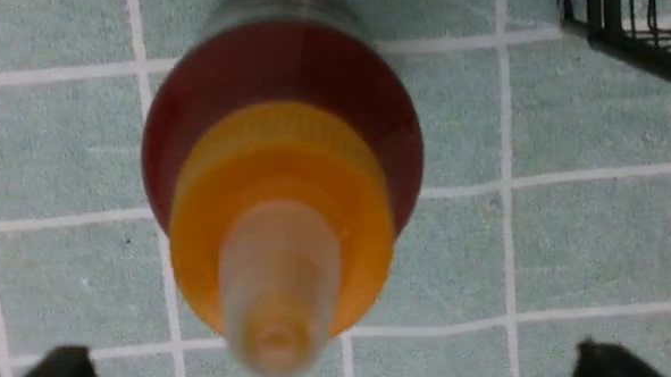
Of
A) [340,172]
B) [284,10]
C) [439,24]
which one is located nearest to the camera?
[340,172]

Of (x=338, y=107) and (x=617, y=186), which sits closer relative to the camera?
(x=338, y=107)

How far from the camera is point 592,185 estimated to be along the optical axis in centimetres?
28.5

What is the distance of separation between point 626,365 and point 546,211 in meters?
0.180

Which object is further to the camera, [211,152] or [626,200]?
[626,200]

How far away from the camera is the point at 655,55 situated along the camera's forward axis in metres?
0.202

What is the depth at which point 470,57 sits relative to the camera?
27.5 centimetres

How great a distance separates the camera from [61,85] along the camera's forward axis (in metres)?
0.272

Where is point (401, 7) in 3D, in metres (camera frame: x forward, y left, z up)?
(0.271, -0.017, 0.048)

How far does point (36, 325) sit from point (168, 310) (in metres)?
0.037

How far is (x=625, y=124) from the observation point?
0.281m

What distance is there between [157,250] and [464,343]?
0.091 meters

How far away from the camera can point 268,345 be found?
0.116m

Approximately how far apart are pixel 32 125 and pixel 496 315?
0.455 feet

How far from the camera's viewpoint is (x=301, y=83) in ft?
0.560

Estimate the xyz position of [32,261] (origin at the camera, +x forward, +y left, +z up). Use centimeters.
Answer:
(28.3, 8.4, -2.0)

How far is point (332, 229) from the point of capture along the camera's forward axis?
0.132 meters

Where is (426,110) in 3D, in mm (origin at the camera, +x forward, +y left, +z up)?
(278, -25, 21)

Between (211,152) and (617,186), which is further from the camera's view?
(617,186)

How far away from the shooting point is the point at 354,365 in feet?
0.965

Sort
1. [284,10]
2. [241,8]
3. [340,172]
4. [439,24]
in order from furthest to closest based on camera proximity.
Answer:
[439,24], [241,8], [284,10], [340,172]

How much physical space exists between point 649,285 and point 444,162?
0.069 meters
